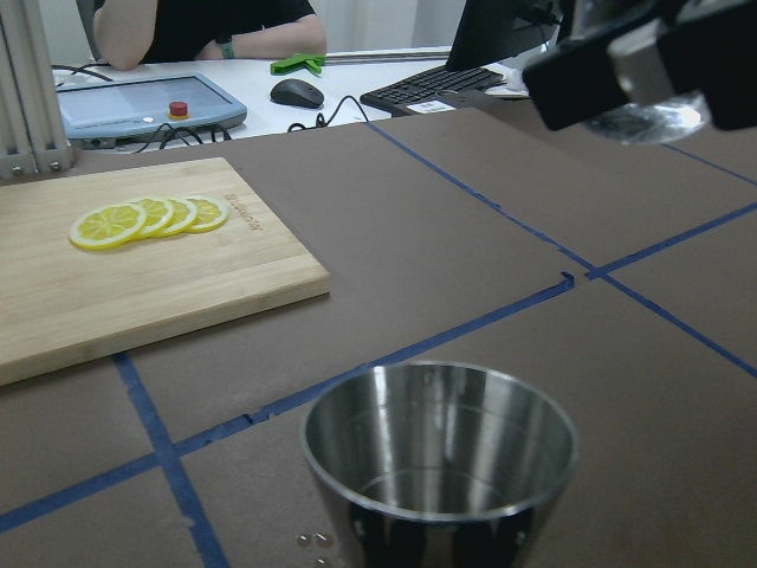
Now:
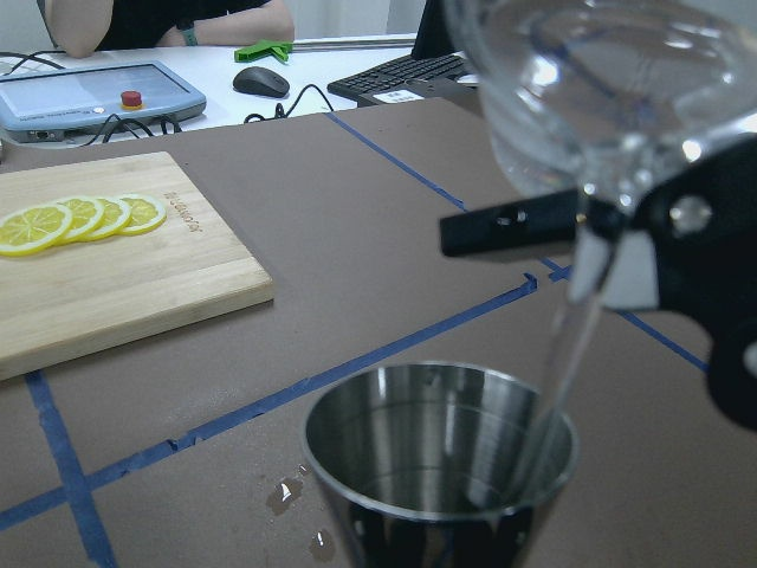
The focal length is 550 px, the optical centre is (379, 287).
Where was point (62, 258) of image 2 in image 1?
[137, 252]
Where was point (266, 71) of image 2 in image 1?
[302, 83]
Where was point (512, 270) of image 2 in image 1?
[550, 269]
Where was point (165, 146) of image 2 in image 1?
[220, 152]
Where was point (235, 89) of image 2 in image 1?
[273, 100]
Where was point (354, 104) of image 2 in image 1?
[388, 114]
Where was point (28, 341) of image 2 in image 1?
[116, 324]
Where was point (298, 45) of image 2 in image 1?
[330, 58]
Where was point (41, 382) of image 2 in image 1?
[127, 362]
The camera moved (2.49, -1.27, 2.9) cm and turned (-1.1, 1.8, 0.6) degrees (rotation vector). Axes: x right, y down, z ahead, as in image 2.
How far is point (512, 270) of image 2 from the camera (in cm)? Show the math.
Match in image 1: (550, 269)
Lens distortion: small
Without the rotation = (550, 269) rotated by (1.1, -1.8, -0.6) degrees = (531, 257)
Parallax in x = 531 − 512 = 19 px
Pixels from centre = 531 − 379 = 152 px
Depth = (focal length × move right − pixels from centre × move ahead) ÷ parallax = (550 × 2.49 − 152 × 2.9) ÷ 19 = (1369.5 − 440.8) ÷ 19 = 928.7 ÷ 19 = 48.9 cm
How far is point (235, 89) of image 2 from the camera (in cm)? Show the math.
Match in image 1: (273, 100)
Lens distortion: small
Without the rotation = (273, 100) rotated by (1.1, -1.8, -0.6) degrees = (252, 88)
Parallax in x = 252 − 235 = 17 px
Pixels from centre = 252 − 379 = -127 px
Depth = (focal length × move right − pixels from centre × move ahead) ÷ parallax = (550 × 2.49 − (-127) × 2.9) ÷ 17 = (1369.5 − (-368.3)) ÷ 17 = 1737.8 ÷ 17 = 102.2 cm
